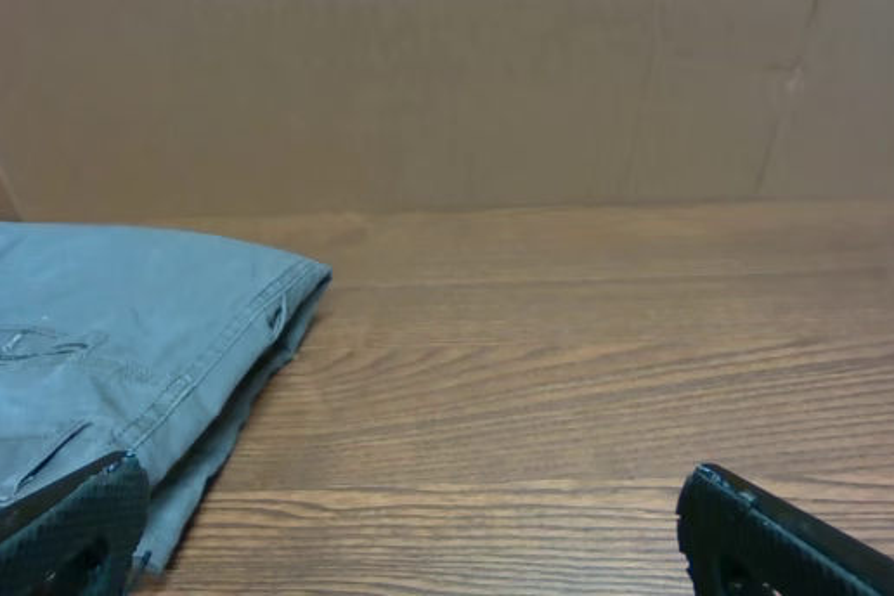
Q1. For alignment with the blue cloth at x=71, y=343, is a rightward move of the end effector required? Answer in JSON.
A1. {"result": false}

Q2. Project the fingertip-to-blue cloth vector onto the approach axis: how long is it in centimeters? Answer in JSON.
A2. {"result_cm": 19.0}

